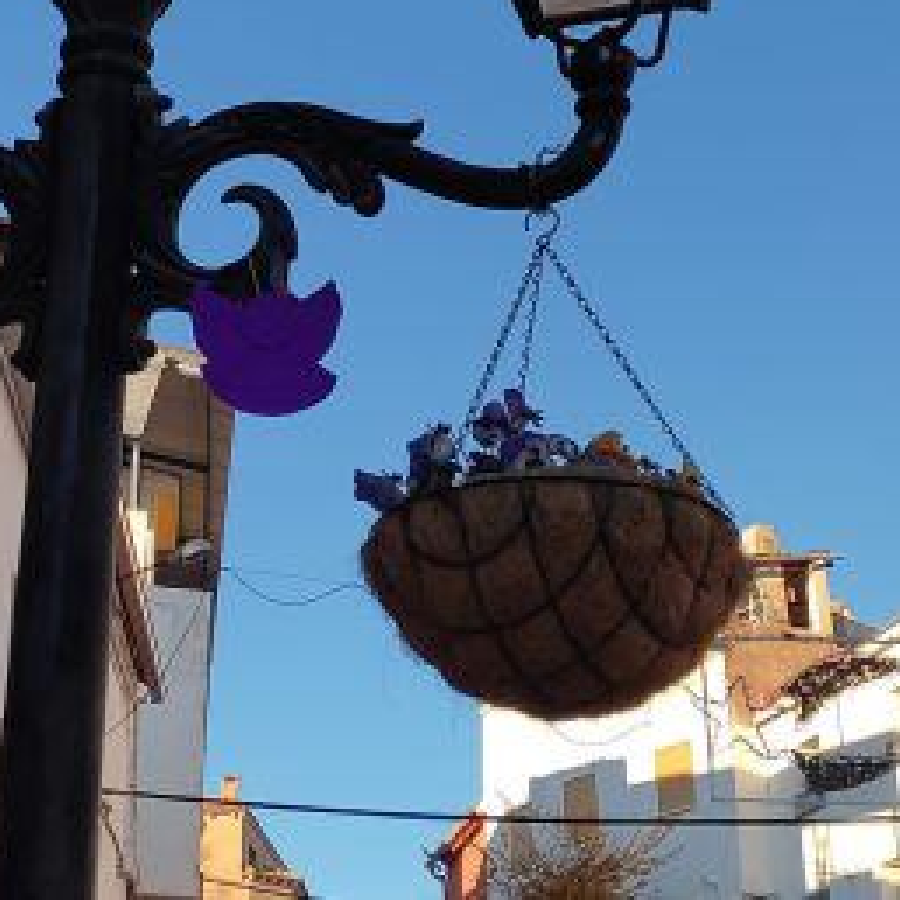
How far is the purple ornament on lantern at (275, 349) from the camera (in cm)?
308.2
